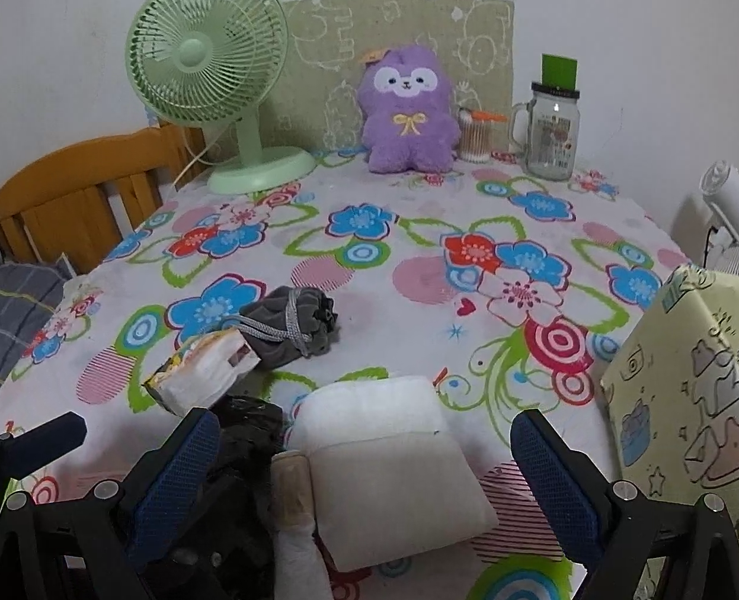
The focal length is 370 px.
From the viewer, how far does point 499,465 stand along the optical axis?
0.162 m

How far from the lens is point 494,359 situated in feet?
0.715

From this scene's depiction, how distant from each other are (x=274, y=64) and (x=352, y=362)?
1.180 feet

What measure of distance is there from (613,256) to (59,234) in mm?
1136

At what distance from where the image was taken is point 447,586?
0.386ft

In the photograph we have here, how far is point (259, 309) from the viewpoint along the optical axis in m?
0.219

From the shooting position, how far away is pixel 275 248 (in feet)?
1.117

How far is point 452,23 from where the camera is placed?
0.452 metres

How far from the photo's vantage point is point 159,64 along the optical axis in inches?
12.52

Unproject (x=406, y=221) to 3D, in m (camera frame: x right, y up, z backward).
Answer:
(0.037, 0.080, -0.366)

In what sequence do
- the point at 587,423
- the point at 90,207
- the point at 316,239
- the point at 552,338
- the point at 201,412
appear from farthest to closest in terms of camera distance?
the point at 90,207 > the point at 316,239 > the point at 552,338 > the point at 587,423 > the point at 201,412

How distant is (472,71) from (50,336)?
68.0cm

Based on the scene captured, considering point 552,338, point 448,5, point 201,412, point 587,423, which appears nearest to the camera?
point 201,412

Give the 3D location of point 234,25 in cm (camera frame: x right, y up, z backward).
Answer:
(-14.8, 30.8, -30.2)

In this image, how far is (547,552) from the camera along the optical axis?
0.122m

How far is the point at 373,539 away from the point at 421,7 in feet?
2.132

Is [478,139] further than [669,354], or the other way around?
[478,139]

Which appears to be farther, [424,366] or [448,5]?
[448,5]

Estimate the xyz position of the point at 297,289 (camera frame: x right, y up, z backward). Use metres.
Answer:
(-0.044, 0.007, -0.222)

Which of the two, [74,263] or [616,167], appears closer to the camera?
[616,167]

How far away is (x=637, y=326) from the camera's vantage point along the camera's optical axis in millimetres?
148

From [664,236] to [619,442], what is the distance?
1.119 ft

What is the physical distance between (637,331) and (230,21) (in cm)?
46.0
